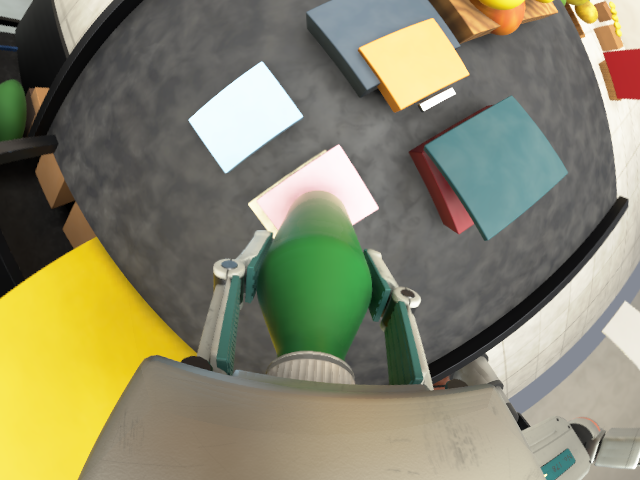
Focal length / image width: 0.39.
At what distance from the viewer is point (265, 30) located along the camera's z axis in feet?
0.831

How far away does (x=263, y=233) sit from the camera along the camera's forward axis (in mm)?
170

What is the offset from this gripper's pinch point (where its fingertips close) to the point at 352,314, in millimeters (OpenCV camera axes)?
(17, 16, -63)

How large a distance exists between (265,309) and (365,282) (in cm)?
5.4

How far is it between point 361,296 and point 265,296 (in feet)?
0.157

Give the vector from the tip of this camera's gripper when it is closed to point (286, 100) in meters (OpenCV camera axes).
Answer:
(-0.041, -0.197, 0.110)

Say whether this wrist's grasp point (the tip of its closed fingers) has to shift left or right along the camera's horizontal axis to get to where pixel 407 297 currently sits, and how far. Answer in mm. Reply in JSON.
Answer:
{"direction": "right", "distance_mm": 50}

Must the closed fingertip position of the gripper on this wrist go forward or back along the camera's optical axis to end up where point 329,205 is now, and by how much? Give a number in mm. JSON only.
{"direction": "forward", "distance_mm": 38}

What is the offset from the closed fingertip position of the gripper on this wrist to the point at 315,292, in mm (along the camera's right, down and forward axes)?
(0, 5, -66)

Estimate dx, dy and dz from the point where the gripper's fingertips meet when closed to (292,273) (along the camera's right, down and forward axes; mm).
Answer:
(-11, -2, -57)

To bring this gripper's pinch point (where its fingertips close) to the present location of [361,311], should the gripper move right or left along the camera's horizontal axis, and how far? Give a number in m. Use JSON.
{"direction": "right", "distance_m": 0.023}

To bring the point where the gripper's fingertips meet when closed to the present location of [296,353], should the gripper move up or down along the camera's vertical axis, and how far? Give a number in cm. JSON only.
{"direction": "down", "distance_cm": 2.1}

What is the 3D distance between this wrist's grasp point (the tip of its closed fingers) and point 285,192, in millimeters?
166

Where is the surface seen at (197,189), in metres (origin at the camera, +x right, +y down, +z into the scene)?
(-0.182, -0.075, 0.333)

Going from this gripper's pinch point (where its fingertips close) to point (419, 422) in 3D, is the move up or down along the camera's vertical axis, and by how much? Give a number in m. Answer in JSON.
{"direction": "down", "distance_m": 0.022}

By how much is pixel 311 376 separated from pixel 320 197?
0.186 meters

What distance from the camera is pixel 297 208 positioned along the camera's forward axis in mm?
209

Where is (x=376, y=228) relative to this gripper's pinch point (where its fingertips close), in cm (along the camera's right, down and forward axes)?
(8.6, -3.5, 18.9)

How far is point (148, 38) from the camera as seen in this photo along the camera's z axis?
0.236 metres

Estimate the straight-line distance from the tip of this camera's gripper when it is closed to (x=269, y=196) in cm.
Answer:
17.1
